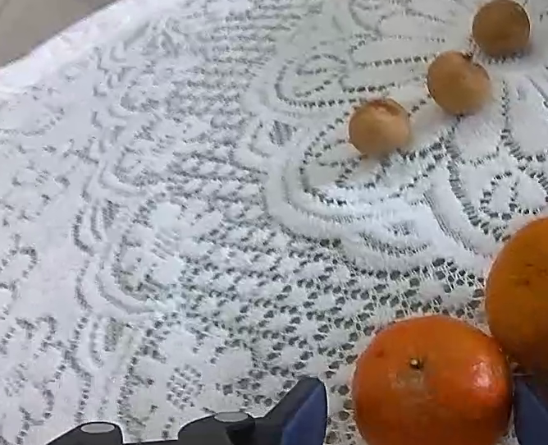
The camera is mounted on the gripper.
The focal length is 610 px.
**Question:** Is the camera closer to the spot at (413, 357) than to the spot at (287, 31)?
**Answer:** Yes

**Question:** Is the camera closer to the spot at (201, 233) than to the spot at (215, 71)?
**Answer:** Yes

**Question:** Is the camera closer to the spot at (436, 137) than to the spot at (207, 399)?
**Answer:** No

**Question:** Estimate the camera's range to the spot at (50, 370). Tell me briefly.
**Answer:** Approximately 0.254 m.

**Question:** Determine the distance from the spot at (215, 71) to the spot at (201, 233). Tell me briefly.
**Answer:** ~0.129 m

